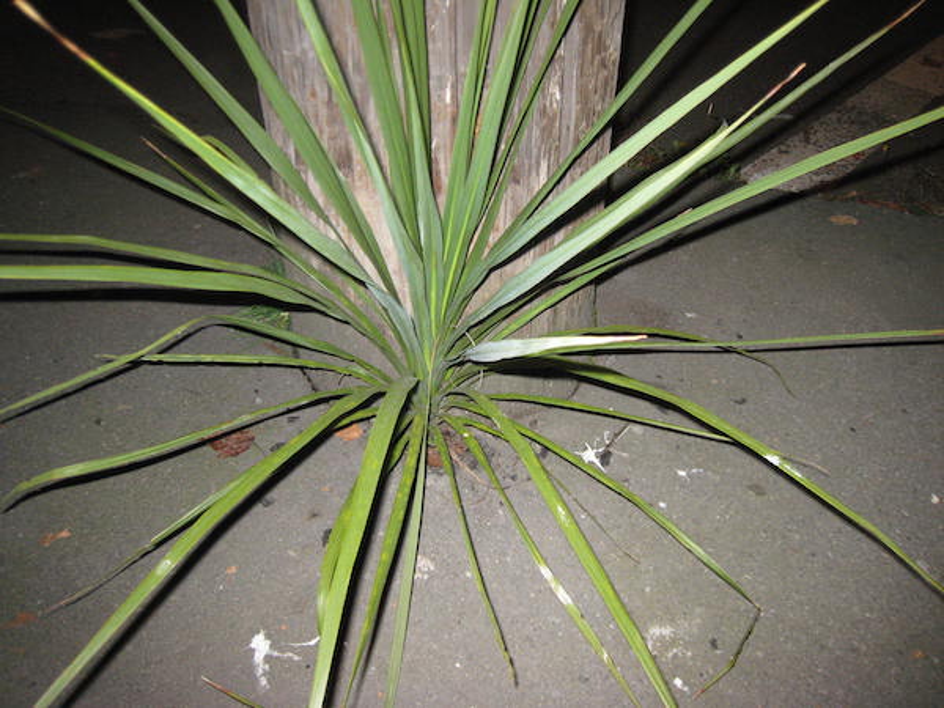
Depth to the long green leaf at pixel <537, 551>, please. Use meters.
around 0.713 m
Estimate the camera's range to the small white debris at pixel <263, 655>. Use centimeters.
around 81.1 cm
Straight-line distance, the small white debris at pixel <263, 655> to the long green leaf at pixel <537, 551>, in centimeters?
around 26.8 cm
